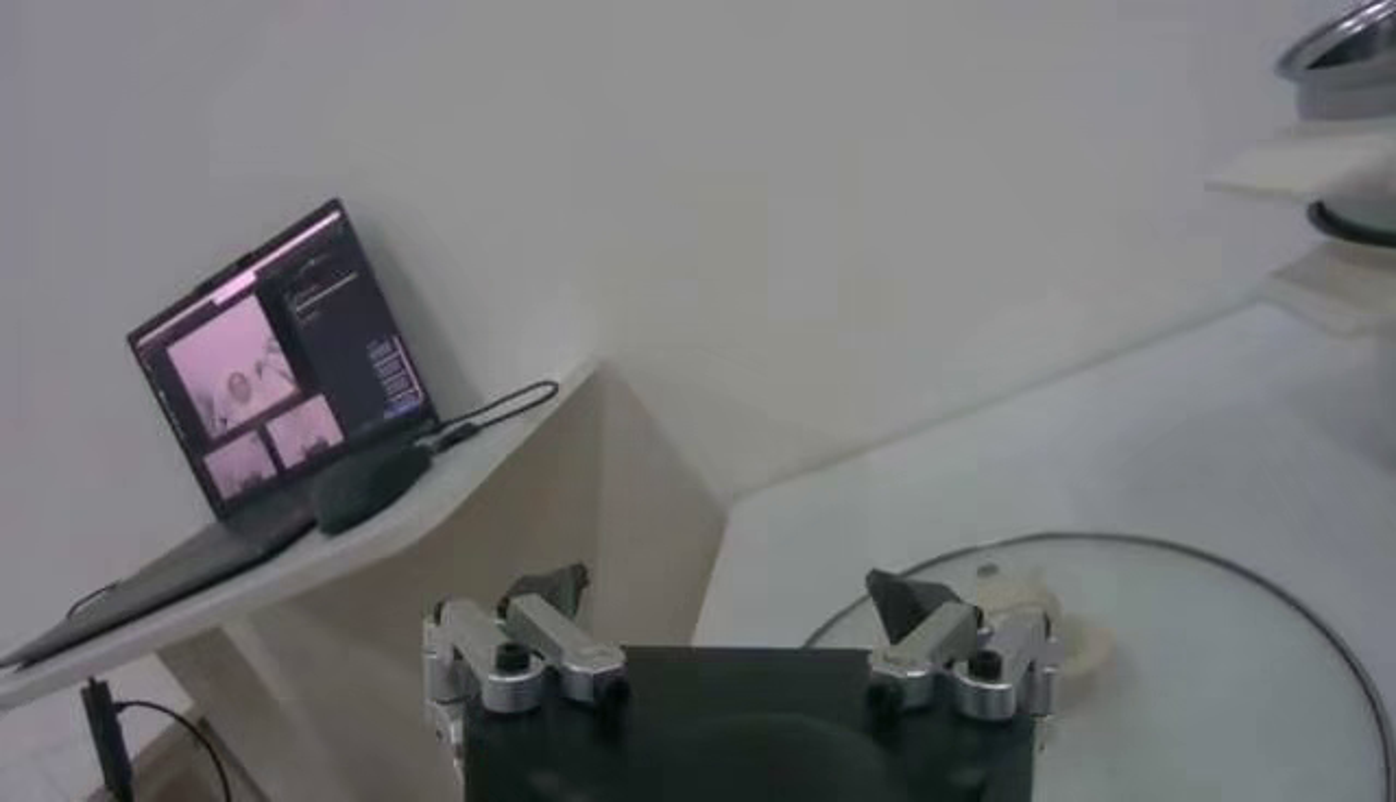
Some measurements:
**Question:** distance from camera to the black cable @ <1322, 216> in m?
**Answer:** 0.321 m

